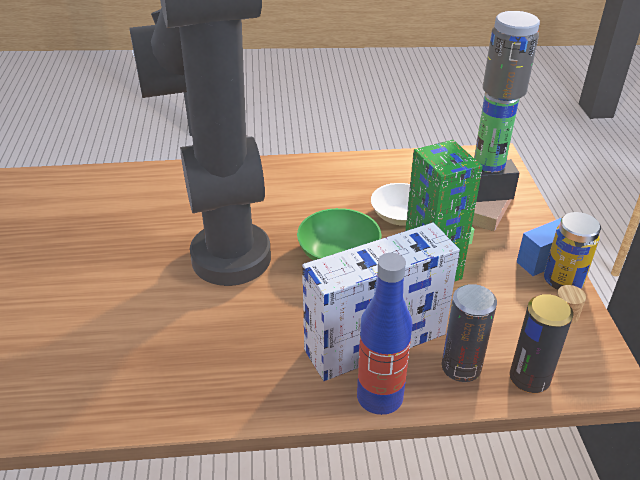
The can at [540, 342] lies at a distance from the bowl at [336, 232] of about 41 centimetres.
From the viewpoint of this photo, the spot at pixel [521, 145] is 306 centimetres away.
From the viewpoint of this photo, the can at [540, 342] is 83 centimetres away.
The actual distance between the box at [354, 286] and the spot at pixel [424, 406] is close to 19 centimetres.
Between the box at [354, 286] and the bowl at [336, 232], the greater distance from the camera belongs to the bowl.
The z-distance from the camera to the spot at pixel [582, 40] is 384 centimetres.
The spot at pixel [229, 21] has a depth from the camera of 77 centimetres.
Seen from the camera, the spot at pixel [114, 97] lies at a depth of 340 centimetres.
